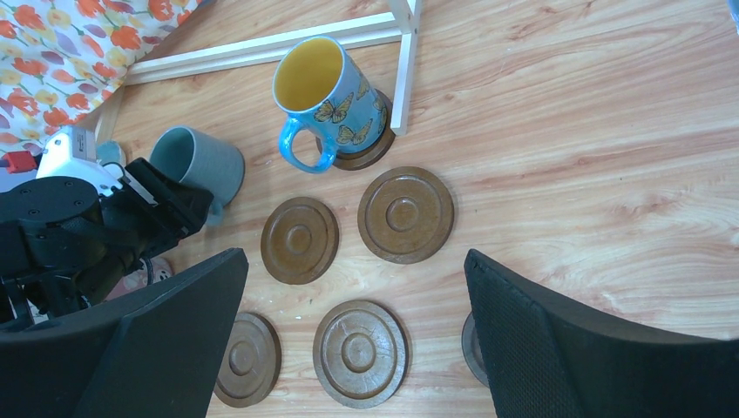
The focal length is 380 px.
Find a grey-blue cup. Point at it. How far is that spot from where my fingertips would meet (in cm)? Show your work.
Where the fingertips would meet: pixel (351, 256), depth: about 14.9 cm
Grey-blue cup: pixel (199, 160), depth: about 47.1 cm
Forward = object depth - fingertip depth = 47.1 - 14.9 = 32.2 cm
Right of the fingertips: about -20.5 cm
Down from the fingertips: about -7.8 cm
Straight-line distance = sqrt(forward^2 + right^2 + down^2) = sqrt(32.2^2 + (-20.5)^2 + (-7.8)^2) = 39.0 cm
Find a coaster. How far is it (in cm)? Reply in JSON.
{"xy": [360, 347], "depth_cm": 40.2}
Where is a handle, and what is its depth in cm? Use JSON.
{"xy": [294, 126], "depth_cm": 37.7}
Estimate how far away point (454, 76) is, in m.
0.44
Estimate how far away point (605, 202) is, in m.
0.35
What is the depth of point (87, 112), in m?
0.66
